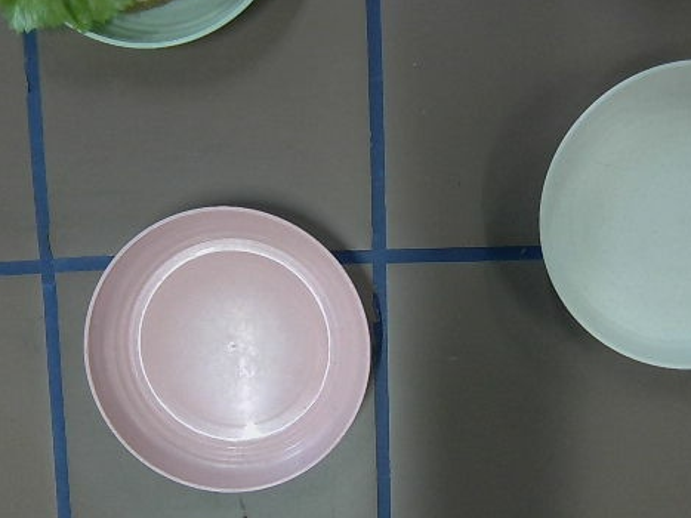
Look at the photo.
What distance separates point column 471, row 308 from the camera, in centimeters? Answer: Looks like 48.8 cm.
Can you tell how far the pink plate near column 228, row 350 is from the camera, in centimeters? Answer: I'd say 50.0 cm.
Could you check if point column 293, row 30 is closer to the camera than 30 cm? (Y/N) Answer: N.
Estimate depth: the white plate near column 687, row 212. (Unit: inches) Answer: It's about 18.4 in away.
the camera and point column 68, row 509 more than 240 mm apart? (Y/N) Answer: Y.
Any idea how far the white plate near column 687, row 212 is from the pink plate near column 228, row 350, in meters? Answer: Looks like 0.335 m.
